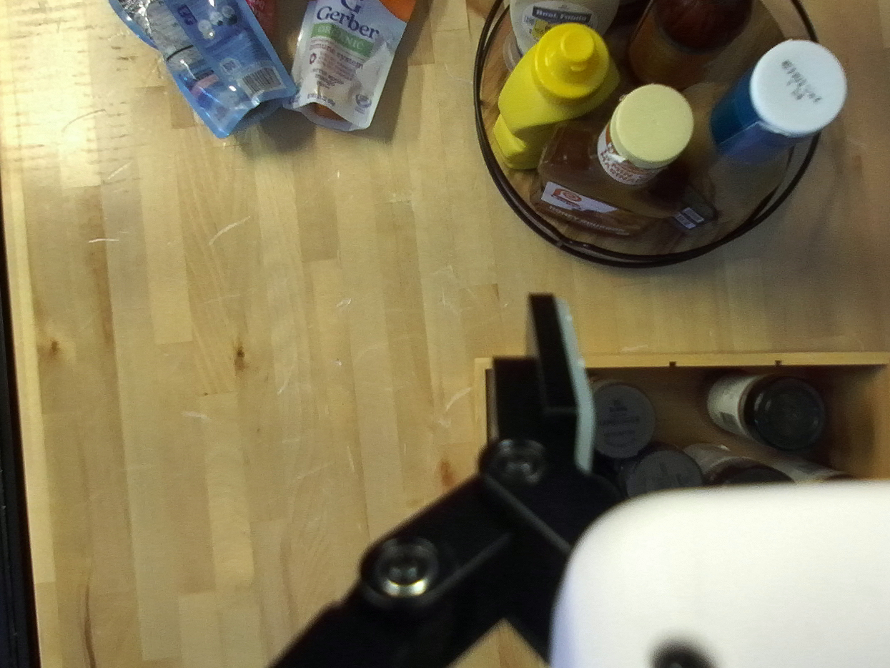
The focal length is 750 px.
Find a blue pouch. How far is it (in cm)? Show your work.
Location: (180, 6)
Endpoints: (167, 66), (247, 4)
Apparent size = sqrt((247 - 167)^2 + (66 - 4)^2) = 101 px
True size: about 7.1 cm
Distance from the camera = focal length * true size / apparent size = 750 * 7.1 / 101 = 52.7 cm
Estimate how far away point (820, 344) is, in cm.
55.4
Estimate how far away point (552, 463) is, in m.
0.11
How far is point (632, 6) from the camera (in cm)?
48.5
